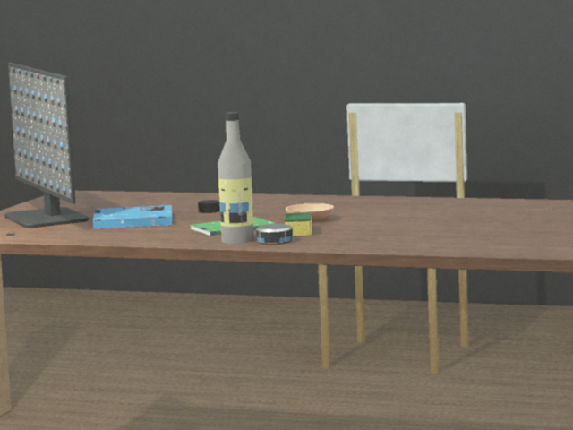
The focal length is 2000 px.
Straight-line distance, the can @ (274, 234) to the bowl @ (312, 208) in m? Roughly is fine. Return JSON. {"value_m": 0.4}
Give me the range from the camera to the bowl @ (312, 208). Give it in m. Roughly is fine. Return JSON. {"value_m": 5.0}
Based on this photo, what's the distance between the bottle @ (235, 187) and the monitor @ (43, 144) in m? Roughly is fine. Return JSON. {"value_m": 0.7}
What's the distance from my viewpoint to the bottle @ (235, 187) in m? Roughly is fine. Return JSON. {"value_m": 4.6}
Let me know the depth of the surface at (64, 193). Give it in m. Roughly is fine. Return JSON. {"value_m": 4.9}
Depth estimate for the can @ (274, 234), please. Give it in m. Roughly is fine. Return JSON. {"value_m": 4.6}
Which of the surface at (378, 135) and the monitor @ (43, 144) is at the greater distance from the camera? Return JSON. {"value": "surface at (378, 135)"}
